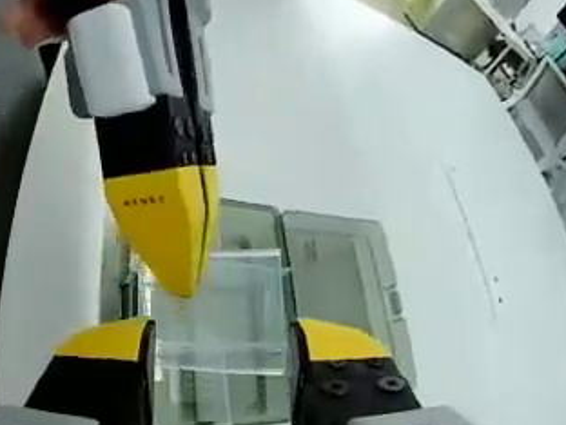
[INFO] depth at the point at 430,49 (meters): 0.938
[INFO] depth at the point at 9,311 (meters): 0.199
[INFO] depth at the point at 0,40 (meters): 0.216
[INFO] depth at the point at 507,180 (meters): 0.755
